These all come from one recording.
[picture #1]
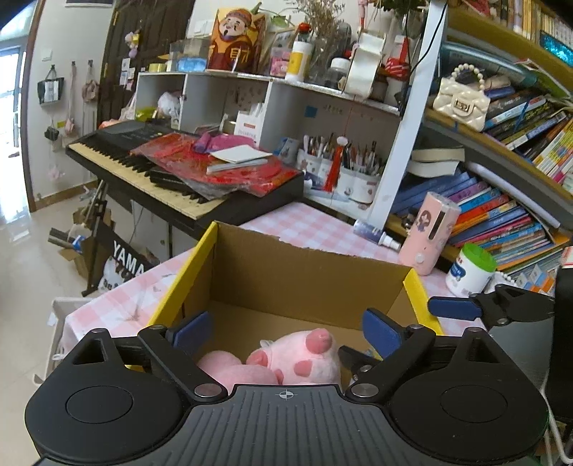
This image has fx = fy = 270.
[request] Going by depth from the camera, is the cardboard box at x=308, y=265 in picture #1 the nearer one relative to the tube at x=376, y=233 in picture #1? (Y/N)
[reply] Y
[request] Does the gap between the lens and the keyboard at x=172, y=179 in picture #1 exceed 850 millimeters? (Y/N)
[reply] N
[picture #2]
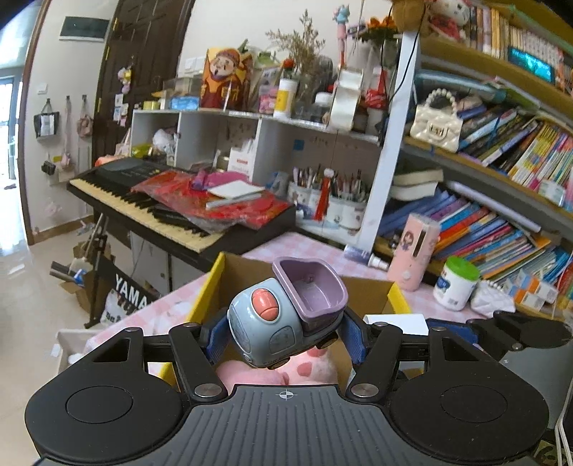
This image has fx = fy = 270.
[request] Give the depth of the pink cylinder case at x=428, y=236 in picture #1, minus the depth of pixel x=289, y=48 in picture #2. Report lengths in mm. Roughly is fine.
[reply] -203 millimeters
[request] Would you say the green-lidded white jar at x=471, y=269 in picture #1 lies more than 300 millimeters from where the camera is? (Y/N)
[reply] Y
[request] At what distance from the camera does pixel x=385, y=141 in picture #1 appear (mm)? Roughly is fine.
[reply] Roughly 782 millimeters
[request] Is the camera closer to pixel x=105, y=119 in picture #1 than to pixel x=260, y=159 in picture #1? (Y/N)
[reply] N
